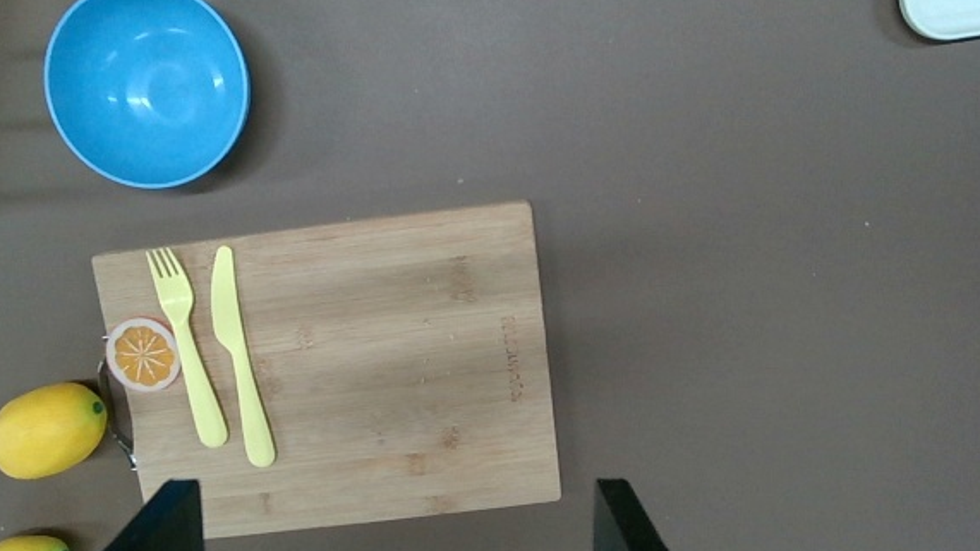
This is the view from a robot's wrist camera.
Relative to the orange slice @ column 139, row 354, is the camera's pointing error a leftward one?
no

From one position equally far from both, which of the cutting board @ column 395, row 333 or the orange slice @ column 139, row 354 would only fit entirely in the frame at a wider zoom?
the cutting board

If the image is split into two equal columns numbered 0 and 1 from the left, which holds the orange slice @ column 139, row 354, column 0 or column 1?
column 0

